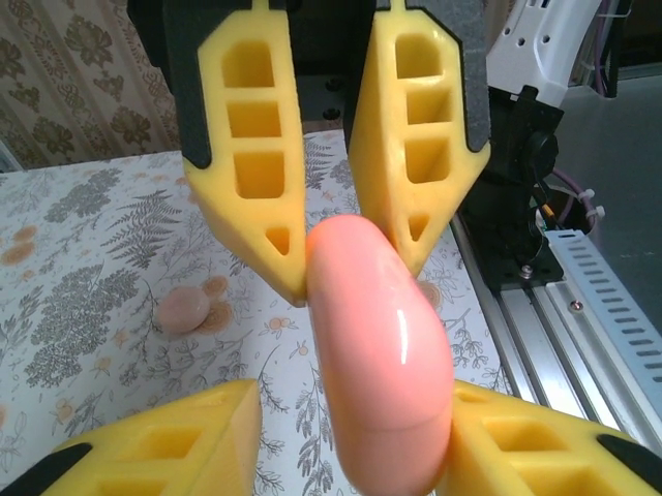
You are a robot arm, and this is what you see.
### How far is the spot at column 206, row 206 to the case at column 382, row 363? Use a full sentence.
In the real scene, the spot at column 206, row 206 and the case at column 382, row 363 are separated by 5.0 cm, point to point.

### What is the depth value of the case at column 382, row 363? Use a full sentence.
Relative to the camera, the case at column 382, row 363 sits at a depth of 6.1 cm.

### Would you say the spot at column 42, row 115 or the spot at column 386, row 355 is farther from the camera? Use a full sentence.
Of the spot at column 42, row 115 and the spot at column 386, row 355, the more remote from the camera is the spot at column 42, row 115.

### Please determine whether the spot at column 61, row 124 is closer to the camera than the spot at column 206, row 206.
no

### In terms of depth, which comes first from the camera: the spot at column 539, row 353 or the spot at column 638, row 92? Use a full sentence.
Looking at the spot at column 539, row 353 and the spot at column 638, row 92, the camera sits closer to the spot at column 539, row 353.

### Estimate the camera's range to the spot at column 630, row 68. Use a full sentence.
From the viewpoint of this photo, the spot at column 630, row 68 is 67.4 cm away.

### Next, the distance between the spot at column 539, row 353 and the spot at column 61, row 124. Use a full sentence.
The vector from the spot at column 539, row 353 to the spot at column 61, row 124 has a length of 78.4 cm.

